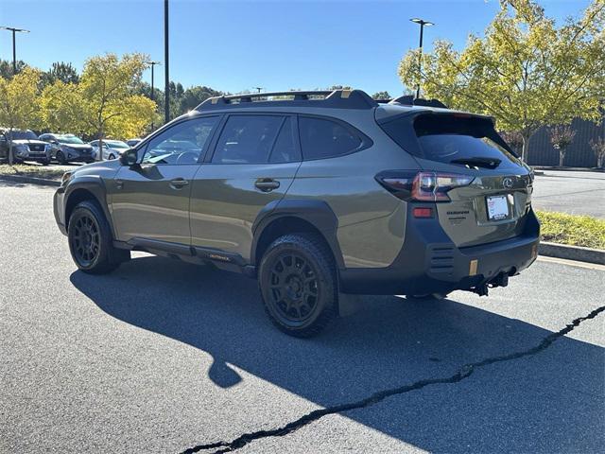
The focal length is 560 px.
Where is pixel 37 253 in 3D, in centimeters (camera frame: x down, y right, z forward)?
(32, -331, 700)

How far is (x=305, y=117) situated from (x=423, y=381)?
216 centimetres

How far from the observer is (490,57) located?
1026 centimetres

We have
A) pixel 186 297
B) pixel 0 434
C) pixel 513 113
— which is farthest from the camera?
pixel 513 113

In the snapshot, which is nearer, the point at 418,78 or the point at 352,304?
the point at 352,304

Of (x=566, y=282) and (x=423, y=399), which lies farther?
(x=566, y=282)

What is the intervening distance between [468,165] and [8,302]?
406 centimetres

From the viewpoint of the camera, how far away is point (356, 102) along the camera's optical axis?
13.7 feet

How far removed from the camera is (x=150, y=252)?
5.45m

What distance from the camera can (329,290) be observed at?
4031mm

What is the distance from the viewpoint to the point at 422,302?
526cm

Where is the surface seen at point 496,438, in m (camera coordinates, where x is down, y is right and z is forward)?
(1.09, 1.00, 2.88)

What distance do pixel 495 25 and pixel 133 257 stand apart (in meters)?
7.55

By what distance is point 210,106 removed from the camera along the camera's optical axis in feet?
17.0

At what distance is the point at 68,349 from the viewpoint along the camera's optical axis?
3926 mm

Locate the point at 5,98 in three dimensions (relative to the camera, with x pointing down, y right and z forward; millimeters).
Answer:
(-4557, -10578, 19938)

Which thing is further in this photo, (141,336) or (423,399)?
(141,336)

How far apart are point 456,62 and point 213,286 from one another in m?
7.28

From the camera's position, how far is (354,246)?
3.90 m

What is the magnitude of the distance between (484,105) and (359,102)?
23.3 feet

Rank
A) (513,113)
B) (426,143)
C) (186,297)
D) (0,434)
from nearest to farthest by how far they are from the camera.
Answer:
(0,434)
(426,143)
(186,297)
(513,113)

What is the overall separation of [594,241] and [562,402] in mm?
4937

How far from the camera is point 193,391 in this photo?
11.0 feet
